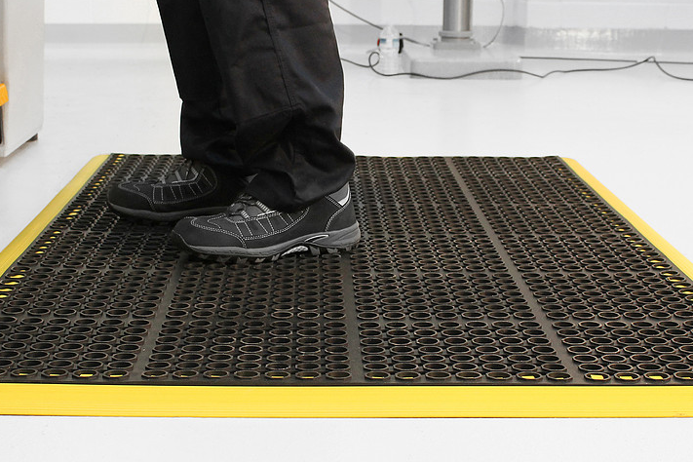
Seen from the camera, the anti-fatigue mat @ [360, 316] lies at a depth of 6.2 feet.
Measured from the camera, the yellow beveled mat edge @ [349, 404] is 5.5 feet away.
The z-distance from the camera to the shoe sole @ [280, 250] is 6.9 feet.
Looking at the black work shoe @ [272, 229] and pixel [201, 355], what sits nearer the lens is pixel [201, 355].
